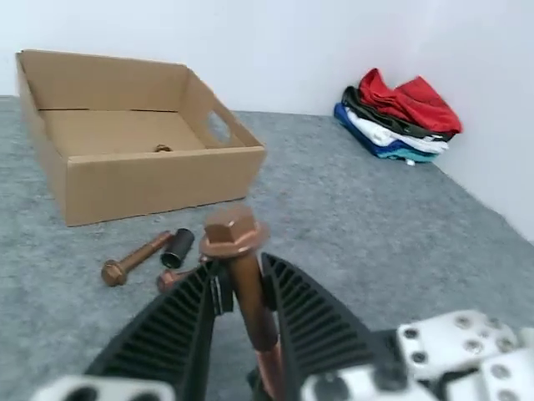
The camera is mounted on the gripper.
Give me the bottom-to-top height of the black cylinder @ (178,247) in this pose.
0.015 m

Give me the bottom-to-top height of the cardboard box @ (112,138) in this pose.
0.065 m

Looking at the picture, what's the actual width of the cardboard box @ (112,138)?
0.201 m

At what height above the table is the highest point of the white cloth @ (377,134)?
0.031 m

